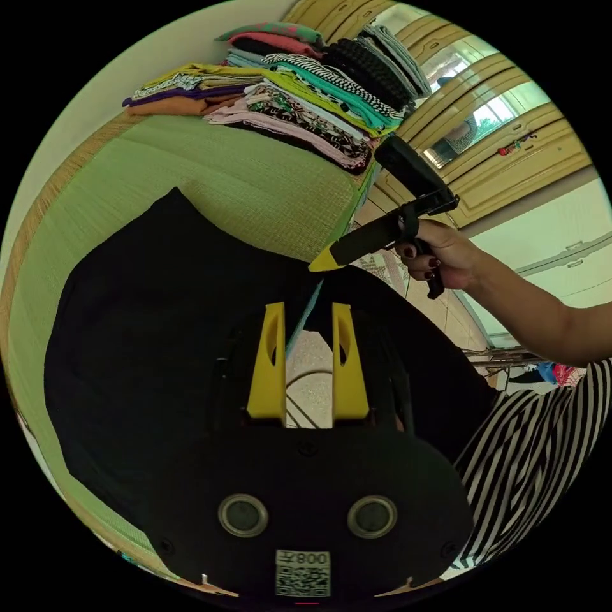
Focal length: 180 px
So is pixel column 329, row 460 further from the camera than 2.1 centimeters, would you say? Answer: yep
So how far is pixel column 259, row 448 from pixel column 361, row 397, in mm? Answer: 44 millimeters
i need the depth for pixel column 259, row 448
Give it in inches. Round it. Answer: 2 inches
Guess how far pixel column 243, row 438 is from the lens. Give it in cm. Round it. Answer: 5 centimeters
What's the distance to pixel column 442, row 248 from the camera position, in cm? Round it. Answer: 16 centimeters
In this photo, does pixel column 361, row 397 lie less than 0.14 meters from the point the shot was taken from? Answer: yep
